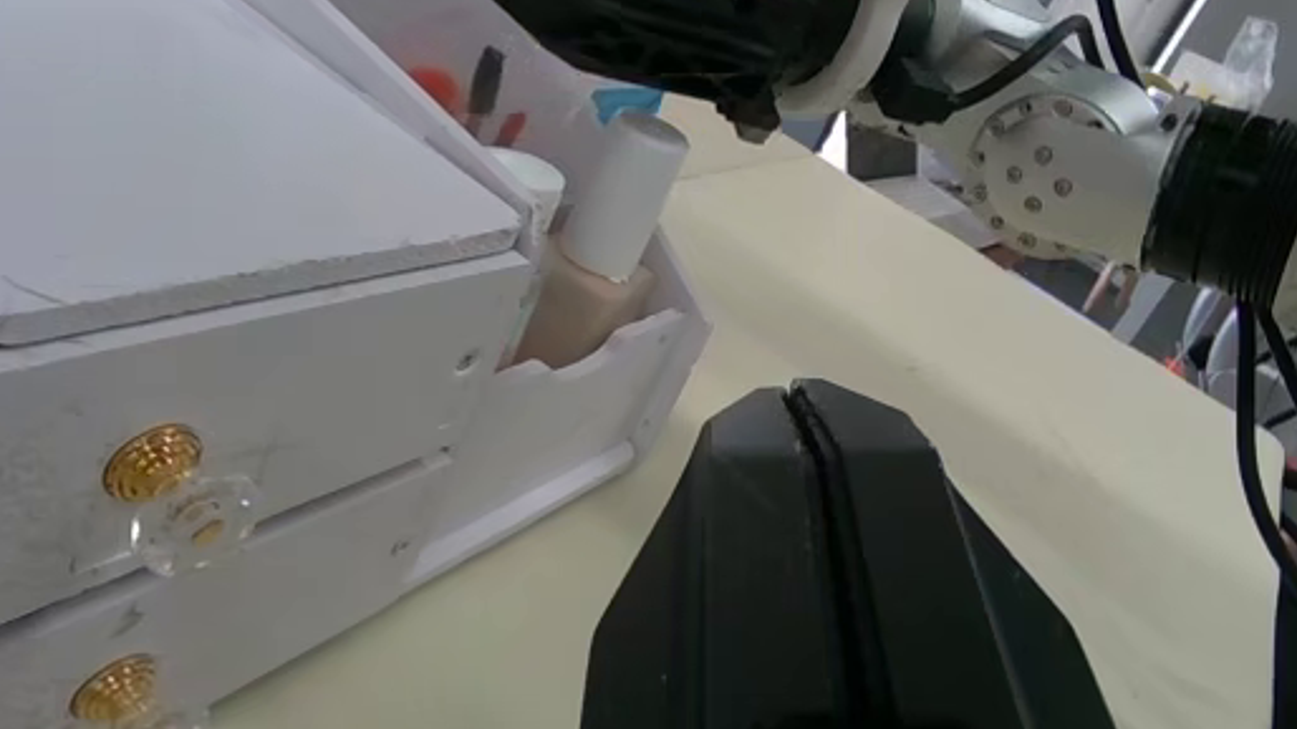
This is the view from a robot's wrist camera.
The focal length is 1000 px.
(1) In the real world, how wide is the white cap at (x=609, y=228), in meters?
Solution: 0.021 meters wide.
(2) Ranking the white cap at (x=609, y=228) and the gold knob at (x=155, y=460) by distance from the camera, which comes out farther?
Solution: My answer is the white cap.
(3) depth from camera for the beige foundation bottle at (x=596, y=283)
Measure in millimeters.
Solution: Maybe 291 millimeters.
